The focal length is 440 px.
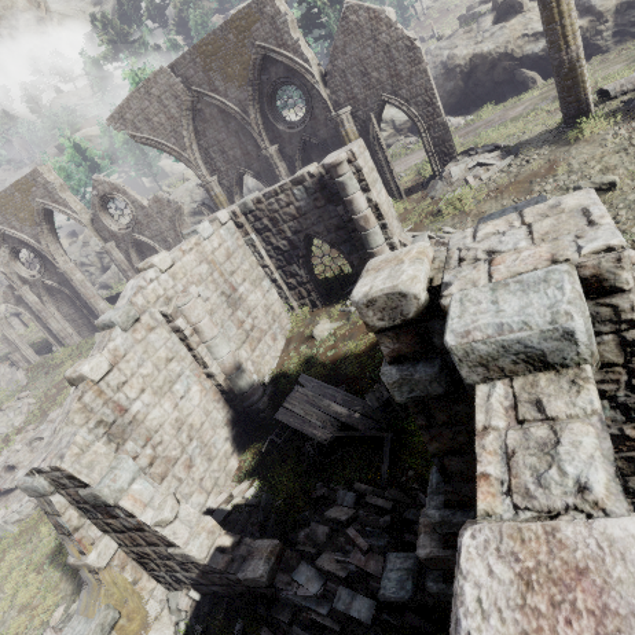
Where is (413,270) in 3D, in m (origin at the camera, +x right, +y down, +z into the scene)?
(0.83, -0.40, 3.75)

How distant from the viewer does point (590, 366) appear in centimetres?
232

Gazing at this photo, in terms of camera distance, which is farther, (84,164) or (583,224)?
(84,164)

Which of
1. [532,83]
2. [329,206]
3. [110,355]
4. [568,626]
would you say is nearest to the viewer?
[568,626]

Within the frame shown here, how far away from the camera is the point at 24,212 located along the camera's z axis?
86.4 ft

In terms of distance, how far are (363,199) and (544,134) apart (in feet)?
28.5

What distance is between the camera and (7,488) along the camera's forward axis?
58.6ft

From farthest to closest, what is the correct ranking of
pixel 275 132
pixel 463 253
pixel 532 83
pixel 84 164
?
pixel 84 164 > pixel 532 83 > pixel 275 132 > pixel 463 253

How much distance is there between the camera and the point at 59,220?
7902 cm

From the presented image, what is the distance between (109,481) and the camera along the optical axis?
323 inches

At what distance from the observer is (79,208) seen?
2584 centimetres

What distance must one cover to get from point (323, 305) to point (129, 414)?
8.17m

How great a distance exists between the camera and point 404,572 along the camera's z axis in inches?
296

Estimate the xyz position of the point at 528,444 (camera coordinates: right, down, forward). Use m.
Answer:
(1.07, 0.64, 2.16)

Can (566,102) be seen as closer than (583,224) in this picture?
No

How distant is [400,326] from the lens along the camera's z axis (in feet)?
13.2

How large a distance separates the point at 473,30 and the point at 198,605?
34357 mm

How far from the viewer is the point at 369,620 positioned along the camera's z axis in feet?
24.2

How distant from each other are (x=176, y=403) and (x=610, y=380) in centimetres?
1039

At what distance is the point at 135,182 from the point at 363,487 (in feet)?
261

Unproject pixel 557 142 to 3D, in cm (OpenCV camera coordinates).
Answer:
(871, -634, 1572)

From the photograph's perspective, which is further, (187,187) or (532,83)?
(187,187)

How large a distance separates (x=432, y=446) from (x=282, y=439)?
755 centimetres
